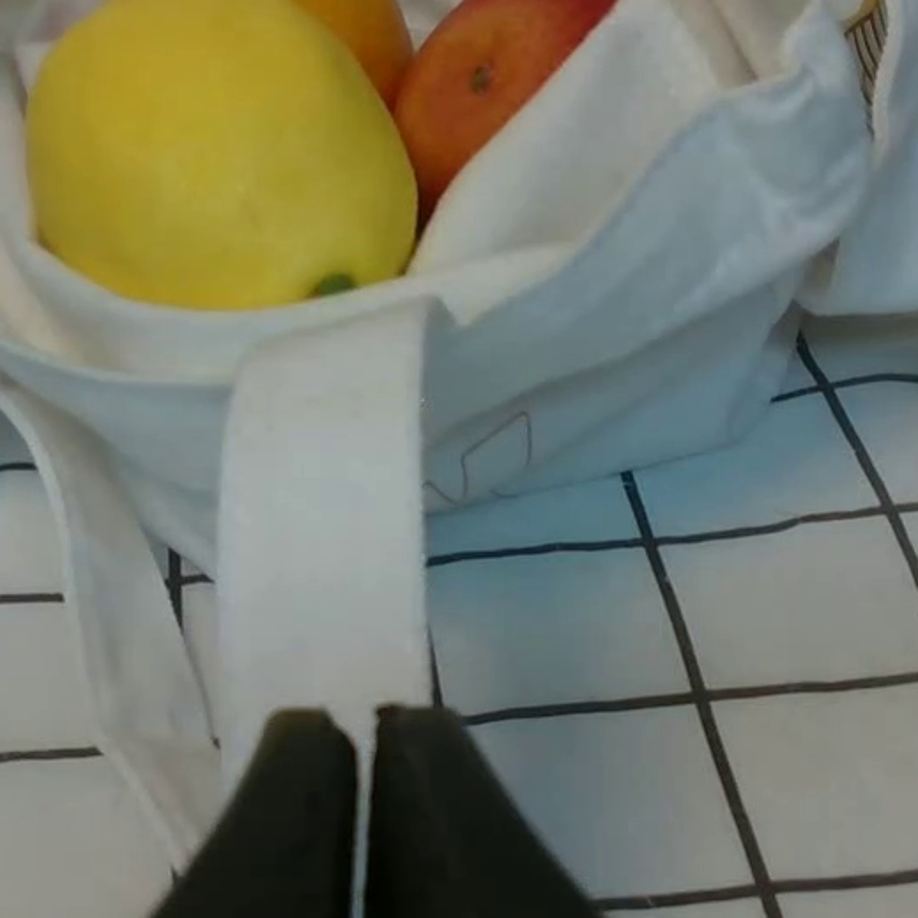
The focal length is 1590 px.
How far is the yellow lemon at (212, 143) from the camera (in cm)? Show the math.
Real size ≈ 6.4 cm
Opposite edges: (27, 143), (400, 143)
Size in pixels = 400 - 27 = 373 px
Distance = focal length * real size / size in pixels = 1590 * 6.4 / 373 = 27.3 cm
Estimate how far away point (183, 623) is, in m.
0.306
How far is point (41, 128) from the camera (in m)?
0.276
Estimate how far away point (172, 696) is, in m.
0.289
